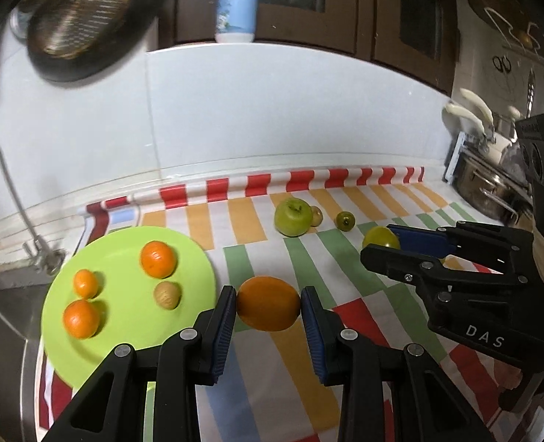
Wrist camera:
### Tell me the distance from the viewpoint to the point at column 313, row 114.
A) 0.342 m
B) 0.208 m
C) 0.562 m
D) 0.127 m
A

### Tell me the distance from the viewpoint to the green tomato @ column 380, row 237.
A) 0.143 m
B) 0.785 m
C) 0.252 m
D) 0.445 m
A

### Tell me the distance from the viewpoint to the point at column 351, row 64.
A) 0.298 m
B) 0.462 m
A

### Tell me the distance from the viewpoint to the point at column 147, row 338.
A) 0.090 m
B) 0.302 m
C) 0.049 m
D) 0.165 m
D

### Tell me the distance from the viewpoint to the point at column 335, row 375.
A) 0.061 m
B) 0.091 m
A

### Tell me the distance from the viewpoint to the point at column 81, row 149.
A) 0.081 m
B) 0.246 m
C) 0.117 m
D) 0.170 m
B

